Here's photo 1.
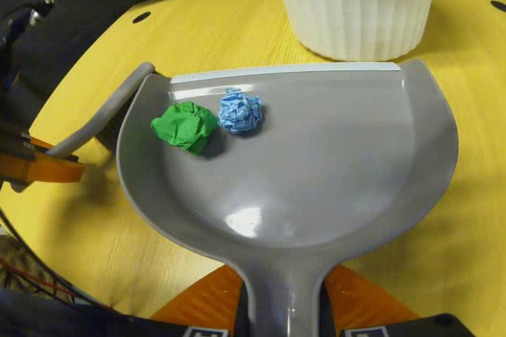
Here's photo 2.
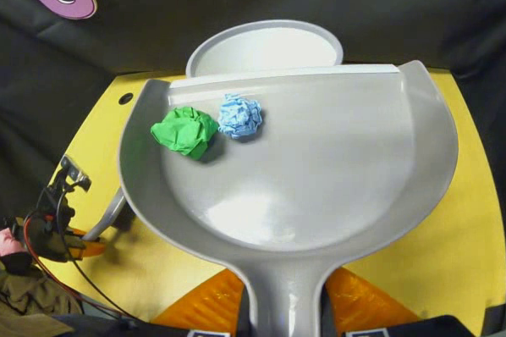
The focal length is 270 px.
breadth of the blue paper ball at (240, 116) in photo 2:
3 cm
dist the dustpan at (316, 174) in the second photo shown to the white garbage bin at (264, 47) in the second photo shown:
35 cm
